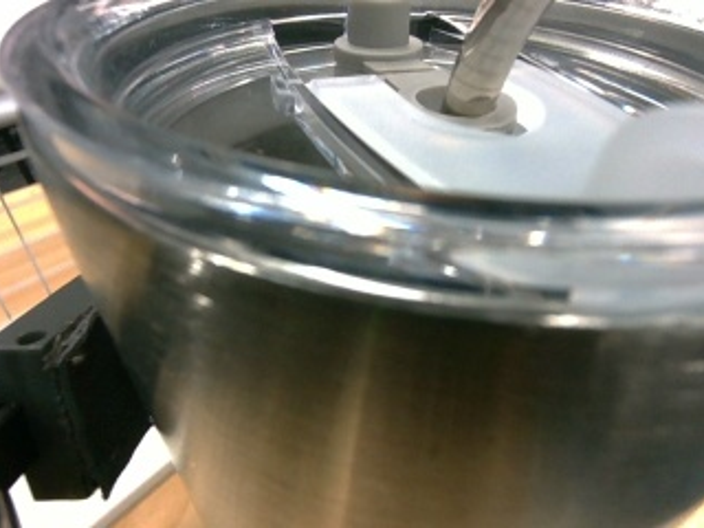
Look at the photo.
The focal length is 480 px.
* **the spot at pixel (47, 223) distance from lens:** 16 inches
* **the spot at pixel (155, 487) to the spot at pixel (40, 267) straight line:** 8 inches
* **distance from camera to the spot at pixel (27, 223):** 16 inches
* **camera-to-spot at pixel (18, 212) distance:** 16 inches
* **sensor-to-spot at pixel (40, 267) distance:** 14 inches
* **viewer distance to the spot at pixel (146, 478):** 9 inches
